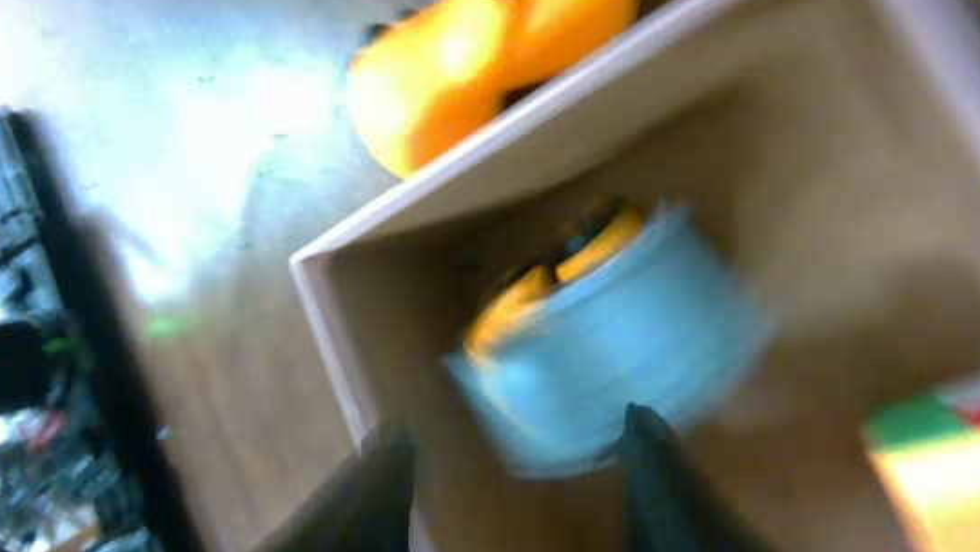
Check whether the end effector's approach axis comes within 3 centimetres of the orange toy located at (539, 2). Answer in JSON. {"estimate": false}
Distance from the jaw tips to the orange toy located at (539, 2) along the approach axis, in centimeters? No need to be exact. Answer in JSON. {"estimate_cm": 15}
